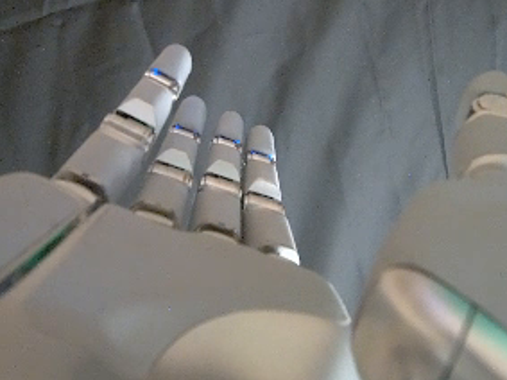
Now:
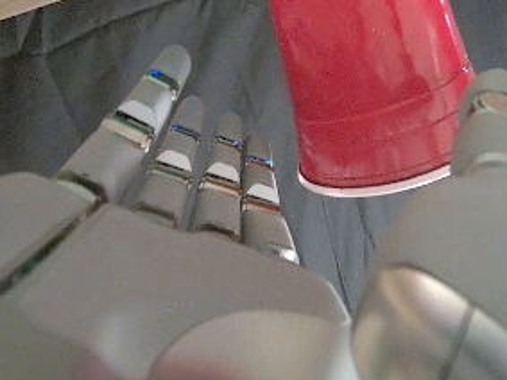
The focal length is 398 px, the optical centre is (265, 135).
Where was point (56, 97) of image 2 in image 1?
[147, 53]
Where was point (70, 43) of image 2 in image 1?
out of view
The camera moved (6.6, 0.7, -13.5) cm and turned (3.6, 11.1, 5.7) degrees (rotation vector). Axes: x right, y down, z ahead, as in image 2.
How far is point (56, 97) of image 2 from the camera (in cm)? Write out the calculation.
Match in image 1: (147, 53)
Lens distortion: small, but non-square pixels can throw off triangulation
Depth by eye ≈ 62.6 cm
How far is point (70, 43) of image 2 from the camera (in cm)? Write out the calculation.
Match in image 1: out of view, so can't triangulate
Depth by eye ≈ 62.3 cm
